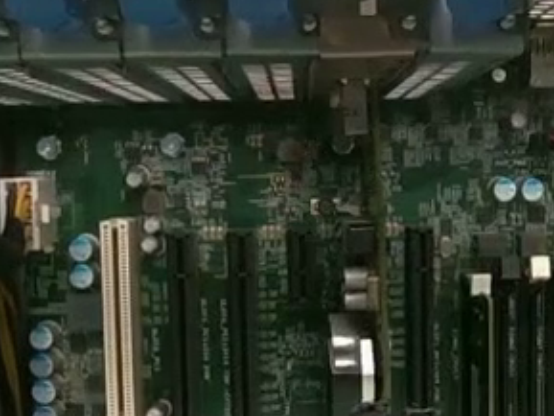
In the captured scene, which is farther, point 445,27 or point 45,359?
point 45,359

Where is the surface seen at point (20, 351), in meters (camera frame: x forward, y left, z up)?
(0.261, 0.085, -0.048)

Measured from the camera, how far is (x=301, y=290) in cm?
25.7

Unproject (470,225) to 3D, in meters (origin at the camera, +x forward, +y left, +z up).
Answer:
(0.260, -0.068, -0.006)

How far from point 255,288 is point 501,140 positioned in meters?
0.10

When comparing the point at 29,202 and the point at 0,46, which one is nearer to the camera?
the point at 0,46

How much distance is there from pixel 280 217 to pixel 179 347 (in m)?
0.06

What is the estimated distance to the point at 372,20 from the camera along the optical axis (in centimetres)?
15.0

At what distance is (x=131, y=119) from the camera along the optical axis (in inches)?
10.36

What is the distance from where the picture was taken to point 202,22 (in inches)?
5.97

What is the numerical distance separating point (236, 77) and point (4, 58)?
0.06 m

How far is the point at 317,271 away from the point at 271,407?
5.1 cm

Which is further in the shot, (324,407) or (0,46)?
(324,407)

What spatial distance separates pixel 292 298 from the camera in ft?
0.86

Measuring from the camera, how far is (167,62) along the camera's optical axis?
163 mm

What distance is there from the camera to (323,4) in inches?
5.93

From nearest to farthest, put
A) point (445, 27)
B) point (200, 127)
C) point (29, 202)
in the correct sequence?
point (445, 27), point (29, 202), point (200, 127)

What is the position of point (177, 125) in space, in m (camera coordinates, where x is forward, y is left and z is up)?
(0.263, 0.034, 0.028)

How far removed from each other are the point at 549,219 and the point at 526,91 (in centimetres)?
4.6

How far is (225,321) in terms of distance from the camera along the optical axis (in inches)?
10.42

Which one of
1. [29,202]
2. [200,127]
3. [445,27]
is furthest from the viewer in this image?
[200,127]

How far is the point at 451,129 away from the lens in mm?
259

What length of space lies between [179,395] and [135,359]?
0.02 m
